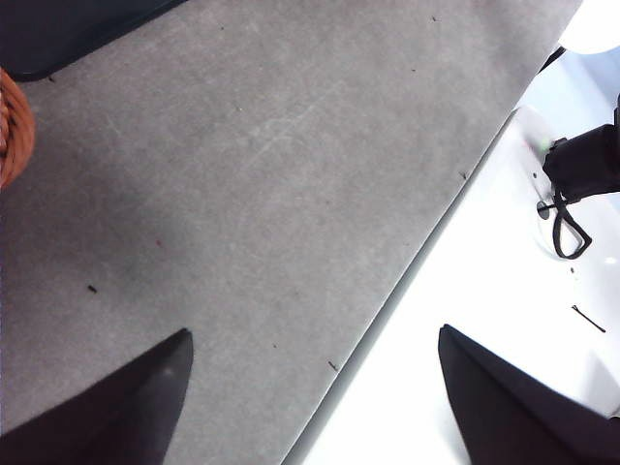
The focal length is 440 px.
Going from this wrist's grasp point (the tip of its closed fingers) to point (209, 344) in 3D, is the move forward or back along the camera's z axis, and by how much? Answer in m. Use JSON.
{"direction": "forward", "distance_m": 0.143}

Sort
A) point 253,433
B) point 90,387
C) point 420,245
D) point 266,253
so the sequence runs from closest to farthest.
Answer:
point 90,387 < point 253,433 < point 266,253 < point 420,245

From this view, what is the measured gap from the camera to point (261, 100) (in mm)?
319

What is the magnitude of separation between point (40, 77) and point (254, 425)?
237 millimetres

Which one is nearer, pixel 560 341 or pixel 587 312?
pixel 560 341

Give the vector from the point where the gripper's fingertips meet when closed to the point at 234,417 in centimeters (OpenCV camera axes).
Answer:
(-5.0, 8.1, 14.2)

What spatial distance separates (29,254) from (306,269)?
0.163m

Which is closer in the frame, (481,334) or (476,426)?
(476,426)

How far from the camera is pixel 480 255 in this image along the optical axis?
0.400 metres

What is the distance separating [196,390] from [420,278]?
0.636 ft

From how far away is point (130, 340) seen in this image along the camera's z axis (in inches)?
9.64

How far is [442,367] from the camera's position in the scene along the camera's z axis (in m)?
0.119

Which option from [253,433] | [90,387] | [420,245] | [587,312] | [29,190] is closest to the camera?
[90,387]

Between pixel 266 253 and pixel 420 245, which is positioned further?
pixel 420 245

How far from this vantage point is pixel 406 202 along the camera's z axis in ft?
1.208

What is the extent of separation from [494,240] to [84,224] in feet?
1.113

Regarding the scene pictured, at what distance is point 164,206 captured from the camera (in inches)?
10.59

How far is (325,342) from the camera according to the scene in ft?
1.001

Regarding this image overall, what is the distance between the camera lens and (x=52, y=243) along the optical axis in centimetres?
23.6

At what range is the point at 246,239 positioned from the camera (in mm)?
292

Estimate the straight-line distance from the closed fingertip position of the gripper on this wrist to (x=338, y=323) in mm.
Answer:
194

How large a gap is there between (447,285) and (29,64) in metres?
0.328

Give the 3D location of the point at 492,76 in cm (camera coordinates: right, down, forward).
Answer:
(18.5, -16.6, 46.6)

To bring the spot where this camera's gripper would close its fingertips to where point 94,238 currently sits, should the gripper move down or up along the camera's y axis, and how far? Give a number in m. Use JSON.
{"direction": "up", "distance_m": 0.027}

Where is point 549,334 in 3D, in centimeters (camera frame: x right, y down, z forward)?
(22.2, 9.7, 42.4)

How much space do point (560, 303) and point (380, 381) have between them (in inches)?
9.27

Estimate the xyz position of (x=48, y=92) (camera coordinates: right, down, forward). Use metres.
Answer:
(-0.152, -0.080, 0.250)
